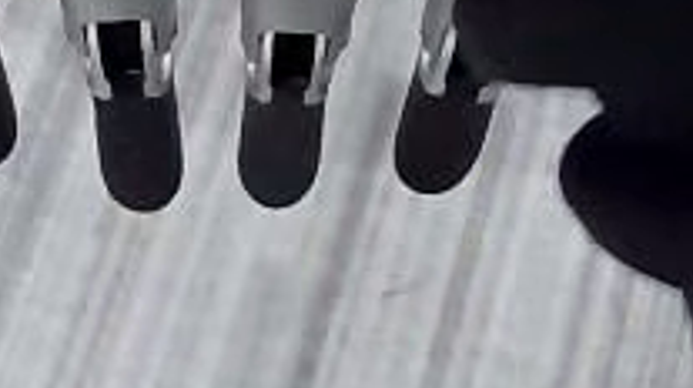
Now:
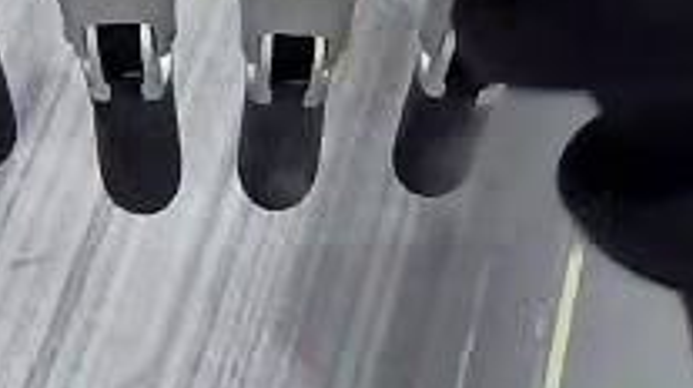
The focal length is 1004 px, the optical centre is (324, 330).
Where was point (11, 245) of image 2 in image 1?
[380, 275]
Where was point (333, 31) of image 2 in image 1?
on the gripper
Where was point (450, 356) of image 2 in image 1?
out of view
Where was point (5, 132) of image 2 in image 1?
on the gripper
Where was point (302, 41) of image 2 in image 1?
on the gripper
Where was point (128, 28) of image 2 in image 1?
on the gripper
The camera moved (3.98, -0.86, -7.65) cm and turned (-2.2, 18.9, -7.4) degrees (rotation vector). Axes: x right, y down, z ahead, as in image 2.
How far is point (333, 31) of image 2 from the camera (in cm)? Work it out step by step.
In image 1: it moves with the camera, so can't triangulate
Depth by eye ≈ 15.0 cm
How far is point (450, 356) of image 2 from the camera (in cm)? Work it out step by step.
In image 1: out of view, so can't triangulate
Depth by eye ≈ 70.2 cm
